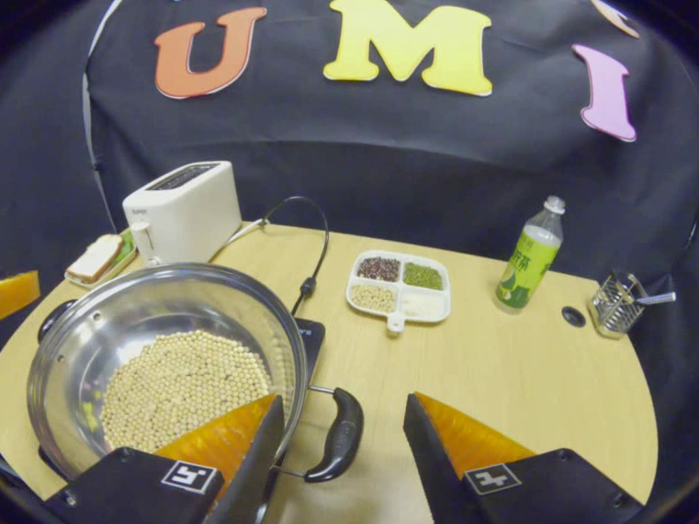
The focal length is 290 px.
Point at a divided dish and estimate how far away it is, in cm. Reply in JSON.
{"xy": [399, 286], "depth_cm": 44.8}
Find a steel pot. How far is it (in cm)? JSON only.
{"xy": [120, 325], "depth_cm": 26.2}
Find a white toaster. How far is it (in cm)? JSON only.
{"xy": [183, 210], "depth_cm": 38.3}
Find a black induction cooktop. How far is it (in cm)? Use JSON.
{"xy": [310, 335], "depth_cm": 32.6}
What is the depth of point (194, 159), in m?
0.60
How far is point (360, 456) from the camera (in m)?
0.25
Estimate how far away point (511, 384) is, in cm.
32.4
